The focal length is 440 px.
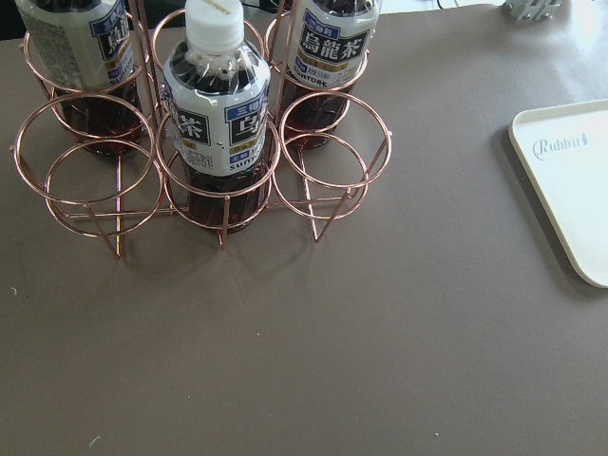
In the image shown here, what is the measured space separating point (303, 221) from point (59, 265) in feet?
0.719

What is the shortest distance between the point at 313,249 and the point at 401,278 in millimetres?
91

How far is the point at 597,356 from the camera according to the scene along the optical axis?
0.442 metres

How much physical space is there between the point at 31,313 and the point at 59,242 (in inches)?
2.44

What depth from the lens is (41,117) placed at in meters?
0.419

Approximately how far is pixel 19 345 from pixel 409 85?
1.555 ft

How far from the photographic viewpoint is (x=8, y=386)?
335 millimetres

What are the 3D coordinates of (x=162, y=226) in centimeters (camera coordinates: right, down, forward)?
(-13.0, -0.4, 40.5)

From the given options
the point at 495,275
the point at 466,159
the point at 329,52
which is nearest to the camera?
the point at 329,52

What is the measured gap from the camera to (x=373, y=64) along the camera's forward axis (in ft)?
1.731

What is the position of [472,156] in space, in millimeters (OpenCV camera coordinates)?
(192, -85, 505)

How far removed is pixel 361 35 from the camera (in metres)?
0.316

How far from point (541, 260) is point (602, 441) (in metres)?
0.178

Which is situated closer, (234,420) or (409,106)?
(234,420)

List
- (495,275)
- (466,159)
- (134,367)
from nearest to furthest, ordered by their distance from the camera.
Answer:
(134,367)
(495,275)
(466,159)

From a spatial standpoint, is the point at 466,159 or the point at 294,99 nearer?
the point at 294,99

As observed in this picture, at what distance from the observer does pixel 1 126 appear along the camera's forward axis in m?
0.409

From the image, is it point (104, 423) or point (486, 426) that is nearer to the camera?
point (104, 423)

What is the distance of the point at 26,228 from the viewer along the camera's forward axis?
0.380 meters

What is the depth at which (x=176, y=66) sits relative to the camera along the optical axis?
0.825ft

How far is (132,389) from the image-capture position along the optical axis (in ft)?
1.153

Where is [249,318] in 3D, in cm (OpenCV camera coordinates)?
(-4.9, 7.8, 39.0)

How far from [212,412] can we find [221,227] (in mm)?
151
